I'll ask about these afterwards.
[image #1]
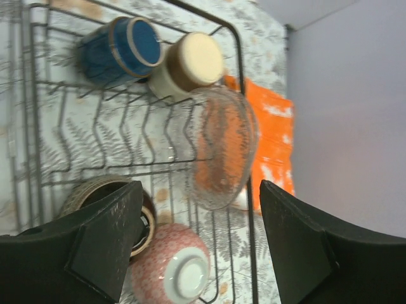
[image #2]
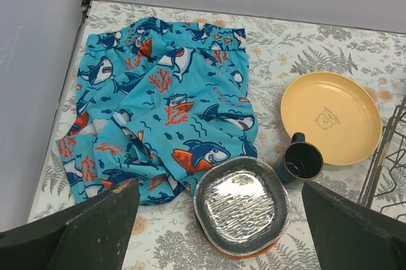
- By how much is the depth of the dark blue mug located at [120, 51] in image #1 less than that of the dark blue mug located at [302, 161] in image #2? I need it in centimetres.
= 23.8
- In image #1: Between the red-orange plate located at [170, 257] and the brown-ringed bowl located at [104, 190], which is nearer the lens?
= brown-ringed bowl
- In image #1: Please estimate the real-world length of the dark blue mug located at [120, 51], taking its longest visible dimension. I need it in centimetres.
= 9.8
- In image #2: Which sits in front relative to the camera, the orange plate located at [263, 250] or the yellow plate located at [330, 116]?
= orange plate
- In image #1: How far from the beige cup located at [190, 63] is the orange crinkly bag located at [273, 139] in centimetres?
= 27.6
